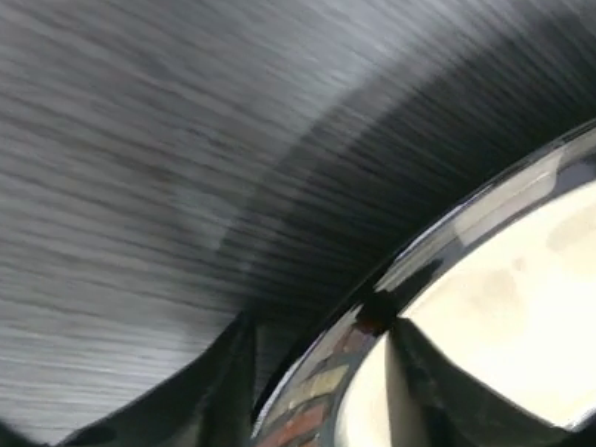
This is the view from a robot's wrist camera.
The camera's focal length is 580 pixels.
Prompt: Which one is more in the foreground, pixel column 324, row 194 or pixel column 339, row 421? Answer in a sentence.
Response: It looks like pixel column 324, row 194 is nearer.

Prompt: Which one is more in the foreground, pixel column 59, row 394 or pixel column 56, row 99? Answer in a sentence.
Response: It looks like pixel column 56, row 99 is nearer.

Prompt: Which one is more in the foreground, pixel column 453, row 268 or pixel column 323, row 120? Answer in a sentence.
Response: It looks like pixel column 323, row 120 is nearer.

Prompt: Estimate how far pixel column 453, row 268 lies from pixel column 59, row 394 in the physical scene. Tell me briefly.
Response: roughly 103 millimetres

